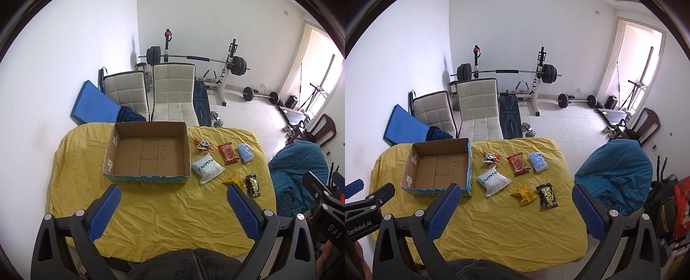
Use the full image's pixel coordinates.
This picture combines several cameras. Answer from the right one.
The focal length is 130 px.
Let me know the length of the light blue pack seen at column 537, row 162.

About 10.3 cm.

distance from the small panda packet seen at column 491, row 158 to the red snack pack seen at column 518, row 165?

About 12.9 cm.

What's the z-distance of the yellow-covered table seen at column 509, row 226 from the camera?

About 46.1 cm.

